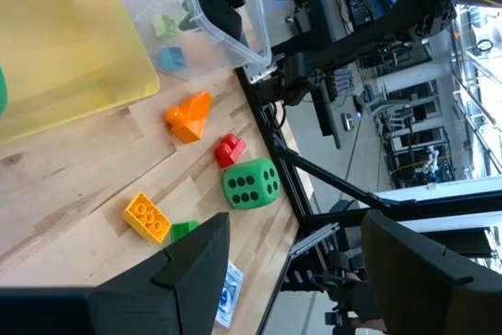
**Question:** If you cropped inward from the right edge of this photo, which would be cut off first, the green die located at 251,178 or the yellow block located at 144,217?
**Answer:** the green die

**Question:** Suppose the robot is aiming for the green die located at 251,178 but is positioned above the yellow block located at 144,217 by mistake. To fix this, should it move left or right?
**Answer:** right

